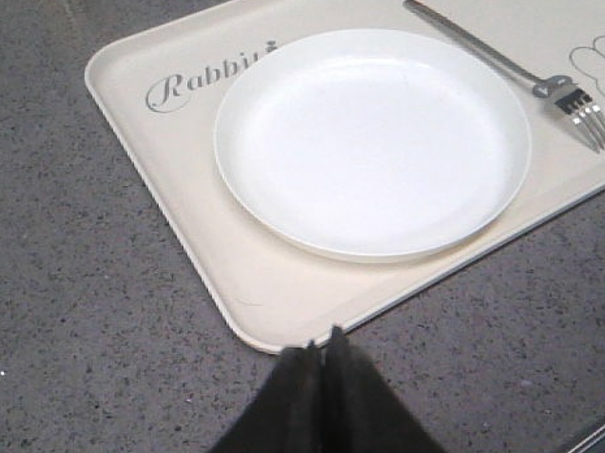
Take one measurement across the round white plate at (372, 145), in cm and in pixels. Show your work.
Physical span ≈ 18.1 cm
Edges: (215, 145), (530, 145)
Span in pixels = 530 − 215 = 315 px
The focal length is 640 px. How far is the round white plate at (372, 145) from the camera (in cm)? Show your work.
Depth = focal length × physical span / span in pixels = 640 × 18.1 / 315 = 36.8 cm
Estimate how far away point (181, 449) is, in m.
0.285
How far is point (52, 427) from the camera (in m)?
0.292
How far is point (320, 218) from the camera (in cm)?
35.4
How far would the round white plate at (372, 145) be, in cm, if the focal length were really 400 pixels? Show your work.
Depth = focal length × physical span / span in pixels = 400 × 18.1 / 315 = 23.0 cm
